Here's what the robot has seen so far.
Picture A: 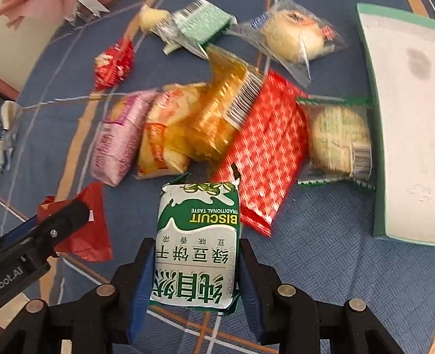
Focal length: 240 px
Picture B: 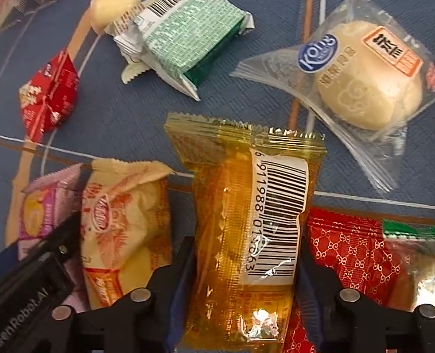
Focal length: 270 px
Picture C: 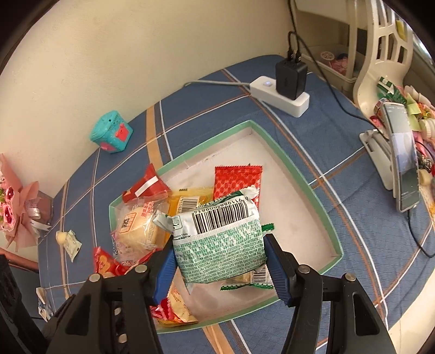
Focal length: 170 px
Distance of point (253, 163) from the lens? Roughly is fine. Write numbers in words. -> twenty-four centimetres
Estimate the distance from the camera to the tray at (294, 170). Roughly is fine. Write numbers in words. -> twenty centimetres
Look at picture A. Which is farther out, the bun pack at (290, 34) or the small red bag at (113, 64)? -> the small red bag
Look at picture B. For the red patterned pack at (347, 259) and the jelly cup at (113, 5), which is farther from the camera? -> the jelly cup
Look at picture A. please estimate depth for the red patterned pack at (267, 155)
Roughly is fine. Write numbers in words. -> seventeen centimetres
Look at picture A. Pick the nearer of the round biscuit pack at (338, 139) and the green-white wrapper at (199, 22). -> the round biscuit pack
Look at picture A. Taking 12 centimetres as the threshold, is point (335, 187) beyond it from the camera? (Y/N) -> Y
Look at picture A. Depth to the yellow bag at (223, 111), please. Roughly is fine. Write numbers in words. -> eighteen centimetres
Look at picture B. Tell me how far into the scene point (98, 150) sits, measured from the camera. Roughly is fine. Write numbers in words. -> eighteen centimetres
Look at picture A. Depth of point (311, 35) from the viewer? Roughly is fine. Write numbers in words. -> eighteen centimetres
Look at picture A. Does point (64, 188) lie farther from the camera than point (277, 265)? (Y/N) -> Y
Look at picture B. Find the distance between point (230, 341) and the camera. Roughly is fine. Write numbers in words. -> nine centimetres
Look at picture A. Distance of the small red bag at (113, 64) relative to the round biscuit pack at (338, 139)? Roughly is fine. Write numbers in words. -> twenty-six centimetres
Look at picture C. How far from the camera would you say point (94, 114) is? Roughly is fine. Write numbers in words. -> thirty-three centimetres
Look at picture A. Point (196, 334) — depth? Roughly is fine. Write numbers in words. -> seventeen centimetres
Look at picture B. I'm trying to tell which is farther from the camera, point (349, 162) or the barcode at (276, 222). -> point (349, 162)
